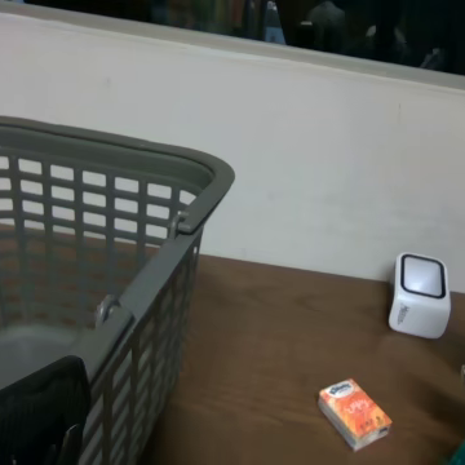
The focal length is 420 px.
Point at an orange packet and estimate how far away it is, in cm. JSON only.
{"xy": [350, 408], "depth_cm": 48.8}
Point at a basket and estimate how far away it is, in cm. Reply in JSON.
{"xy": [38, 218], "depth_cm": 45.0}
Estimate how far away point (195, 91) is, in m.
0.660
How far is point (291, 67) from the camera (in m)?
0.633
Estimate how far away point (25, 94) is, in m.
0.681
